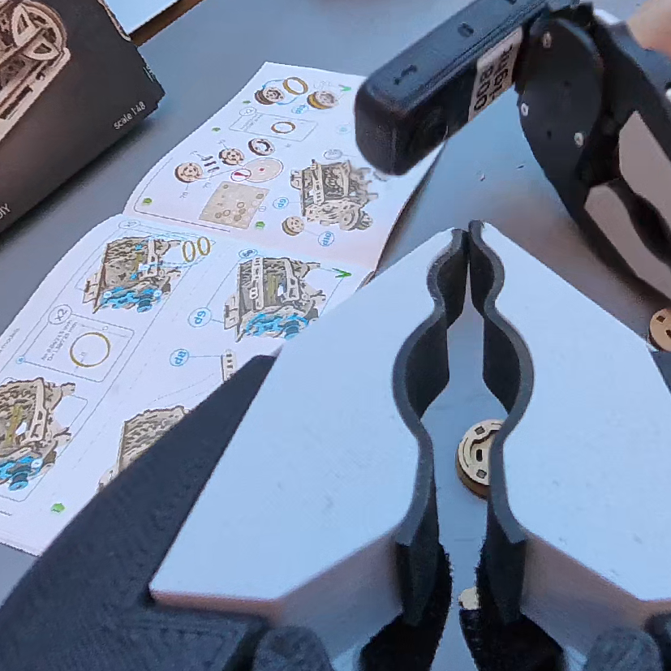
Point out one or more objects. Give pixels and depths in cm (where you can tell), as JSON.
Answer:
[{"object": "open instruction booklet", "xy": [167, 295], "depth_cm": 31.5}, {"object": "round wooden wheel", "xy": [479, 456]}]

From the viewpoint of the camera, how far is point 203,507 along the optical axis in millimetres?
80

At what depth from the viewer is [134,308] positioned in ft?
1.032

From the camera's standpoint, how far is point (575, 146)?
0.253 m

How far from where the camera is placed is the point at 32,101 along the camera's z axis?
354 millimetres

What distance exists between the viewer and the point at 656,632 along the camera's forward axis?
0.059 m

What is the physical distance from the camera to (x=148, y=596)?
0.237ft

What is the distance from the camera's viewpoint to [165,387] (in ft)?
0.947

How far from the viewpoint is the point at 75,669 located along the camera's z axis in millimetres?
68
